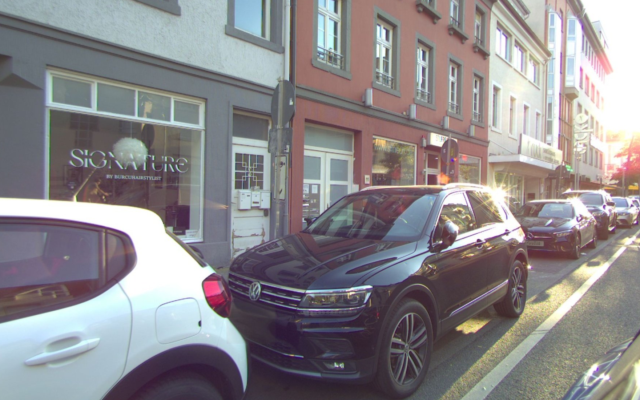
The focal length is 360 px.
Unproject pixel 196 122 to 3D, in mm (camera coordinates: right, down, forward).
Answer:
(-2255, -1356, 6455)

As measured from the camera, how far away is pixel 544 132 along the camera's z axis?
23140mm

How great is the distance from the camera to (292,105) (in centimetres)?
464

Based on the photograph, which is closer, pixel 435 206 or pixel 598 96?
pixel 435 206

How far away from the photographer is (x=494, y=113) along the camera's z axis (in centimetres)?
1771

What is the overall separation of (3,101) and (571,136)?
3402 cm

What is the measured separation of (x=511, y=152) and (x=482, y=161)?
127 centimetres

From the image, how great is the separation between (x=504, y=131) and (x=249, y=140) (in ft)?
48.9

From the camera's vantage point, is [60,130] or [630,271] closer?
[630,271]

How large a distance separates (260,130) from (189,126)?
6.96 feet

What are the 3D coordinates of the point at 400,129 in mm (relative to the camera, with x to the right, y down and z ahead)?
(2456, -2074, 11132)

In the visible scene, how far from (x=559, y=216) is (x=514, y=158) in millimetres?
6874

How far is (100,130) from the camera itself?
9761 mm

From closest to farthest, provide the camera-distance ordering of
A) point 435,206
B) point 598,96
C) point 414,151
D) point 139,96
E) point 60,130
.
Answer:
1. point 435,206
2. point 139,96
3. point 60,130
4. point 414,151
5. point 598,96

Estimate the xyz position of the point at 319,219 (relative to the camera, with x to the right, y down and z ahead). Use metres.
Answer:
(-0.02, 0.23, 4.34)

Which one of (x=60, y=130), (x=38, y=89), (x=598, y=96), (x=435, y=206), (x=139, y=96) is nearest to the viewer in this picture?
(x=435, y=206)

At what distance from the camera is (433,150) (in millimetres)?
13816

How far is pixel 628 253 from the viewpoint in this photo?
979cm

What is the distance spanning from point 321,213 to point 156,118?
3461 millimetres

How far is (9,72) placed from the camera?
4475 millimetres

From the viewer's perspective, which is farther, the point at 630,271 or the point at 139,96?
the point at 630,271

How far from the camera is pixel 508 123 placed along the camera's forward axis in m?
18.2

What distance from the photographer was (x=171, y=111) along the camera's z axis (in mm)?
6063
